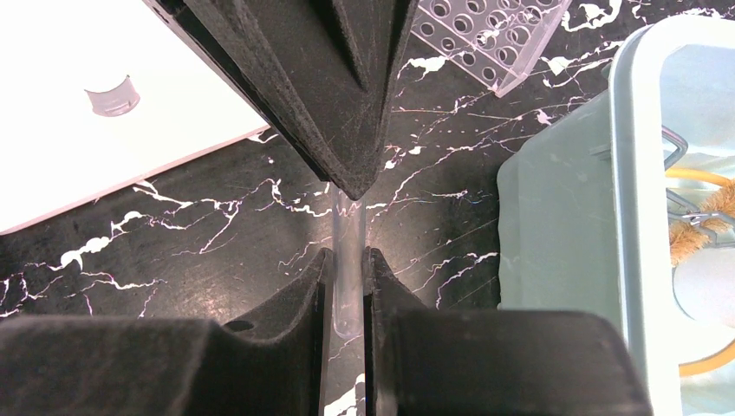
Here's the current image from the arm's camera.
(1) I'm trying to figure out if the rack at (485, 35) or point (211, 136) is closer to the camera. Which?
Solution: point (211, 136)
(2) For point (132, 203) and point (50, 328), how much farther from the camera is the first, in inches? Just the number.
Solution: 7.9
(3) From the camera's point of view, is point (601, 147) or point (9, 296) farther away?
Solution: point (9, 296)
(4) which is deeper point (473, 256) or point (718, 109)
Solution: point (473, 256)
